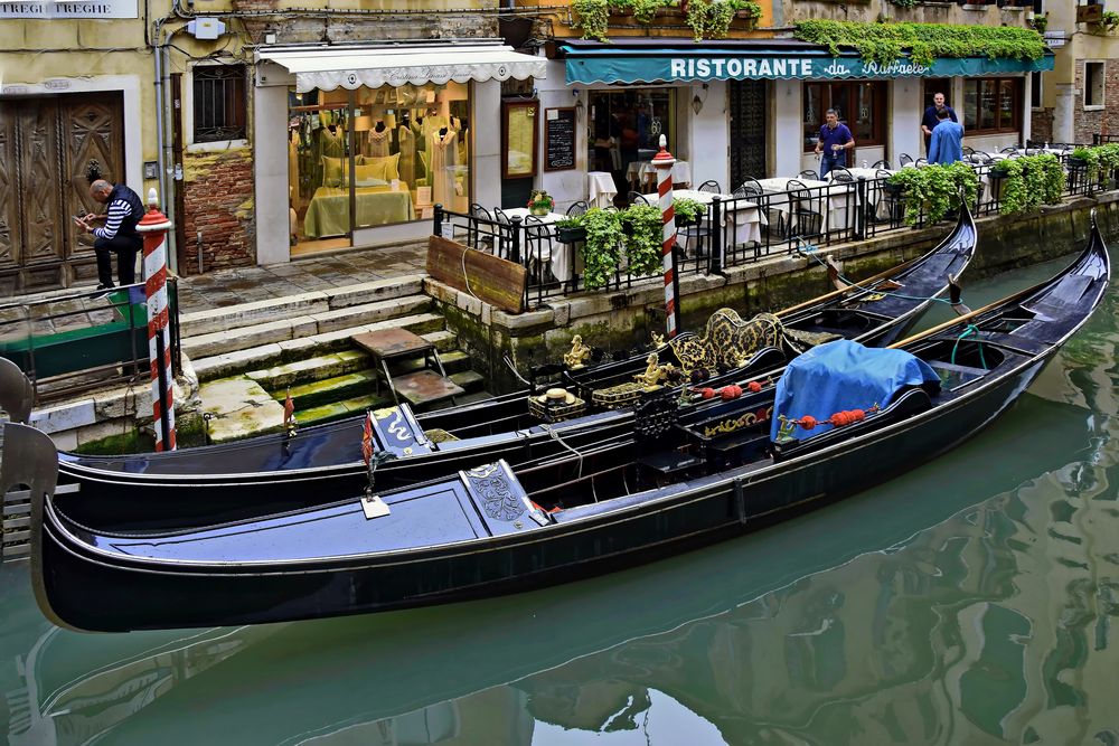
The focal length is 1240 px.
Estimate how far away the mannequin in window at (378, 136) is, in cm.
1225.8
